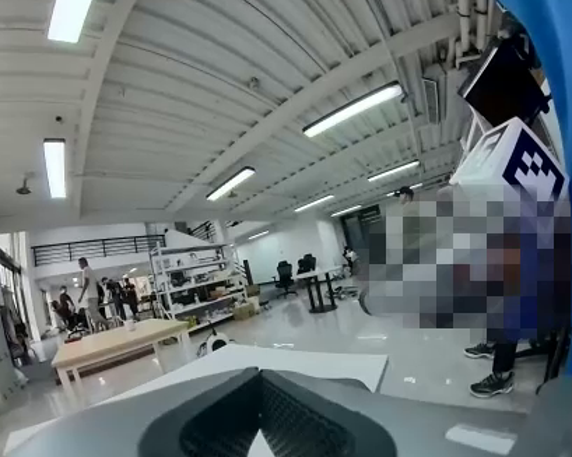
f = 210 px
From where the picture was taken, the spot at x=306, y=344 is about 2.49 m away.
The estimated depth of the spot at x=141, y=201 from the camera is 3.74 m.
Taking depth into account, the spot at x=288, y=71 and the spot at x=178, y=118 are 1.32 m apart.
